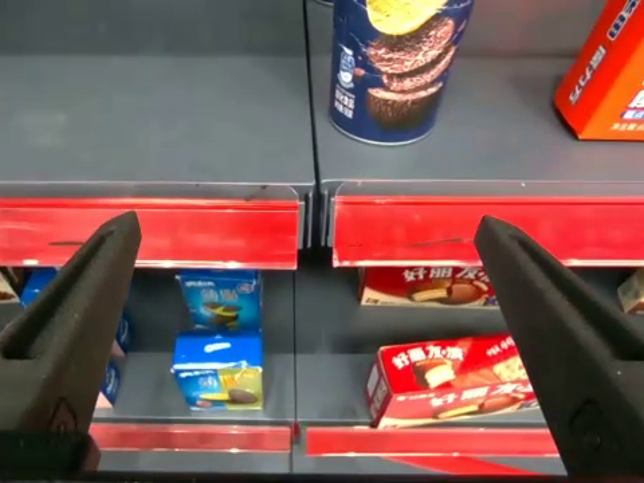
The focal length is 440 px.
Pixel (38, 451) lies at roughly 57 mm from the camera.
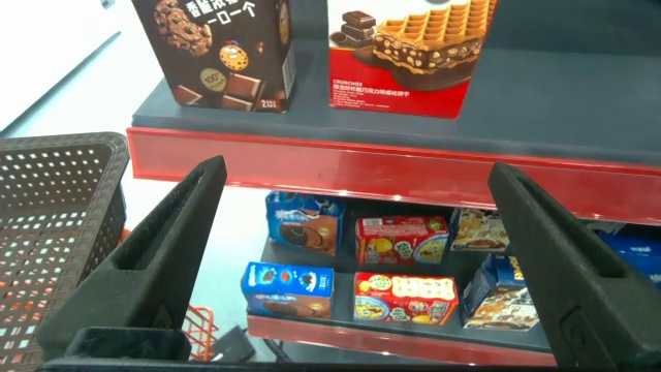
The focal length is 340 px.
Pixel (407, 94) lies at roughly 228 mm from the camera.
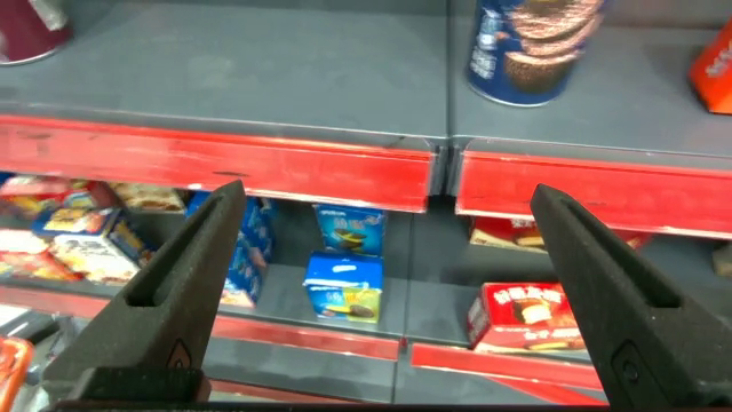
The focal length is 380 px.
Pixel (665, 346) lies at roughly 68 mm from the camera.
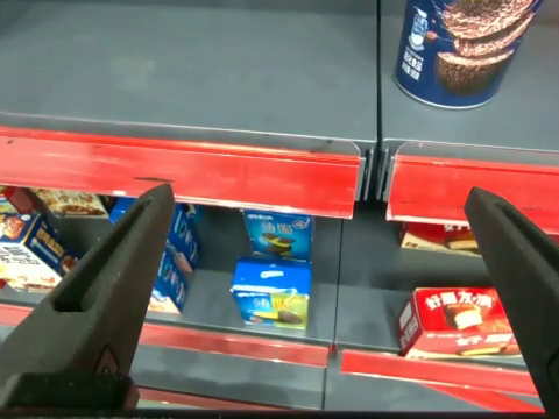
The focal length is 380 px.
Pixel (178, 309) lies at roughly 566 mm from the camera.
